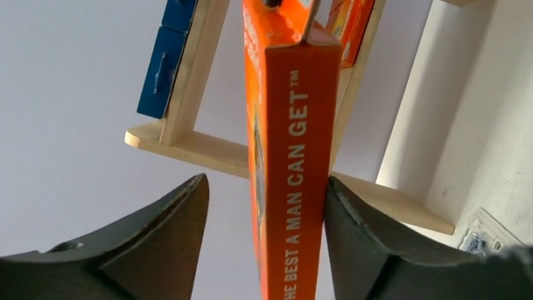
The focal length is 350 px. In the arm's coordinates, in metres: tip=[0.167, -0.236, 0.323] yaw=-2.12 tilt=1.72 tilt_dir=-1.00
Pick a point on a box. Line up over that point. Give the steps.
Box: at (293, 146)
Spot straight below the gripper: right of the picture
Error right in the picture ≈ 0.029 m (as if seen from straight overhead; perspective puts the point's pixel left of the landing spot)
Error up in the picture ≈ -0.024 m
Picture right, in the arm's axes = (cos(yaw), sin(yaw)) = (cos(-2.12), sin(-2.12)) = (-0.522, -0.853)
Picture up, in the arm's axes = (-sin(yaw), cos(yaw)) = (0.853, -0.522)
Move = error right × picture right + error up × picture up = 0.029 × (-0.522, -0.853) + (-0.024) × (0.853, -0.522) = (-0.036, -0.012) m
Target = tip + move = (0.167, -0.236) + (-0.036, -0.012) = (0.131, -0.248) m
Distance to move = √((-0.036)² + (-0.012)²) = 0.038 m
Already lined up (within 0.02 m)? 0.038 ≥ 0.02, so no
